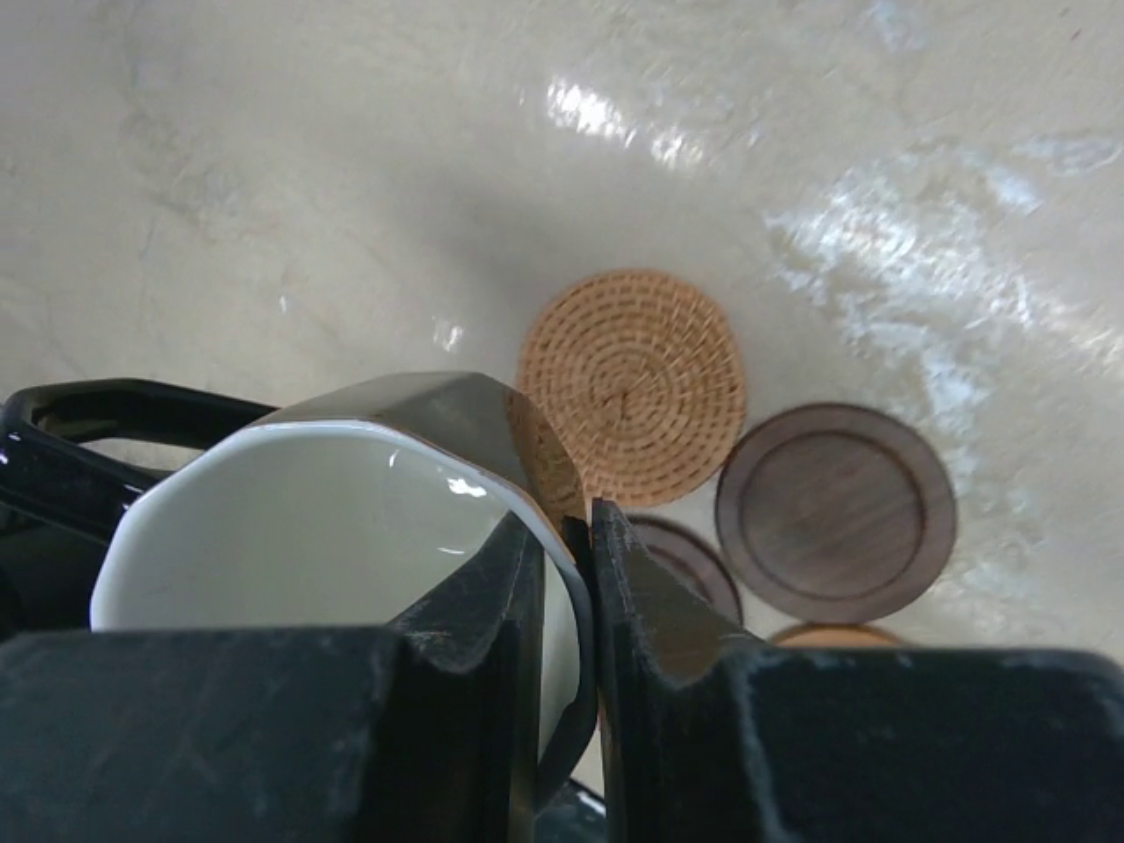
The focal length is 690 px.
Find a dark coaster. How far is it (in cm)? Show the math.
Position in the image: (835, 513)
Edge pixels: (713, 513), (956, 513)
Size in pixels = 956 - 713 = 243 px
True size ≈ 9.0 cm
Distance = focal length · true size / size in pixels = 690 · 9.0 / 243 = 25.6 cm
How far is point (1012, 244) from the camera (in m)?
0.24
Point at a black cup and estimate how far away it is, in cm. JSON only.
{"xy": [317, 527], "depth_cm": 15.1}
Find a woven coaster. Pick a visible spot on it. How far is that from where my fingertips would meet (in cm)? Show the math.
Where the fingertips would meet: pixel (569, 515), depth ≈ 14.9 cm
Woven coaster: pixel (633, 387), depth ≈ 28.5 cm
Ahead = object depth - fingertip depth = 28.5 - 14.9 = 13.6 cm
Right of the fingertips ≈ 2.5 cm
Down from the fingertips ≈ -3.6 cm
Straight-line distance = √(ahead² + right² + down²) = √(13.6² + 2.5² + (-3.6)²) = 14.3 cm
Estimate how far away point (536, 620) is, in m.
0.11
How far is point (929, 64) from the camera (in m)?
0.24
